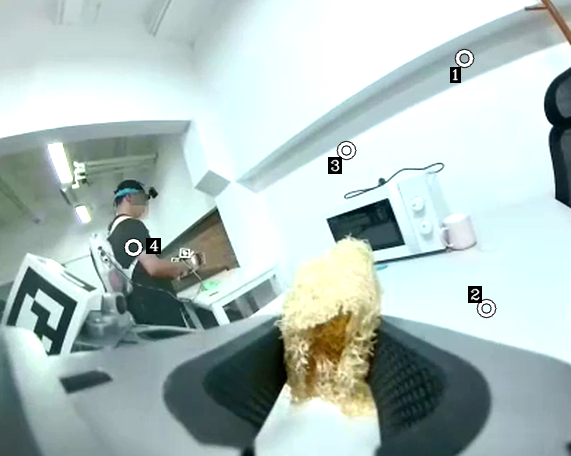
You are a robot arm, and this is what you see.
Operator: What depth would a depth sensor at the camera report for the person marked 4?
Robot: 1205 millimeters, roughly.
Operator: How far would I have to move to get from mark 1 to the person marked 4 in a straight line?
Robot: My estimate is 2013 millimeters.
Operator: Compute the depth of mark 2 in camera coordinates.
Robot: The camera is 256 millimeters from mark 2.
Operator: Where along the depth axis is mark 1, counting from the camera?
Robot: Around 575 millimeters.
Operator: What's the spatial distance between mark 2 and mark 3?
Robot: About 1082 millimeters, straight-line.
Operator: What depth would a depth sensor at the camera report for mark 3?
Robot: Estimated at 1158 millimeters.
